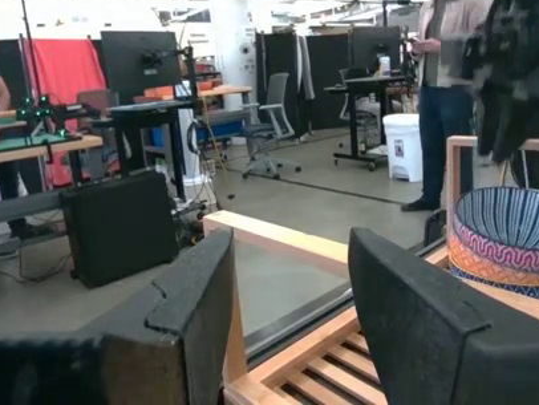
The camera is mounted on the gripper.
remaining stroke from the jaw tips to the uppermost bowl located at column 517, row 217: 13 inches
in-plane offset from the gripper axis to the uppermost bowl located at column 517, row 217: 11 inches to the right / 6 inches down
